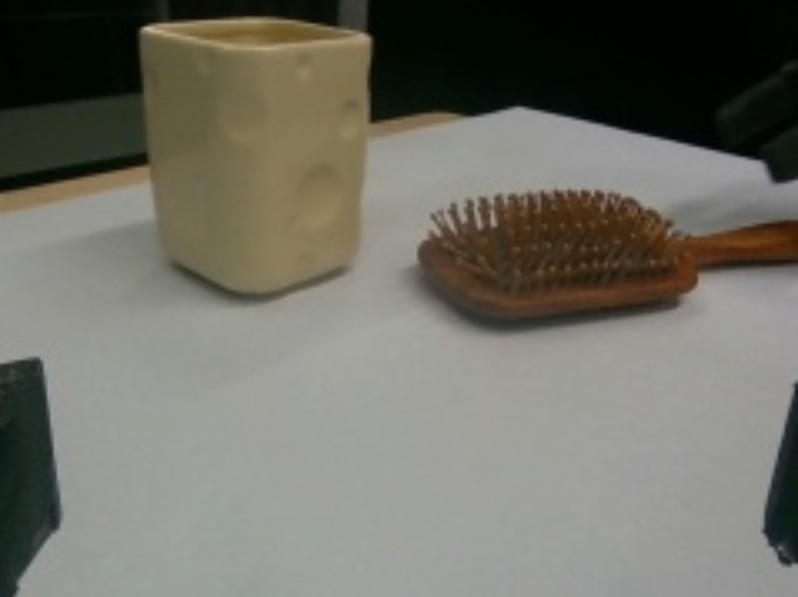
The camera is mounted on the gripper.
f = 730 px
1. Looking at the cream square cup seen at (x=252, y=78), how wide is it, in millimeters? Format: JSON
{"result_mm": 100}
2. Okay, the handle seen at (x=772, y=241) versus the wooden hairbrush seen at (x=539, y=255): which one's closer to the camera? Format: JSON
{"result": "wooden hairbrush"}
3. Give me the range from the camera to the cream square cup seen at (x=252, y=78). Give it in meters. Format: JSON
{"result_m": 0.283}
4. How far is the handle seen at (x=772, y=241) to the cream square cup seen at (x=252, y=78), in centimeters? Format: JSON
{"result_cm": 29.2}
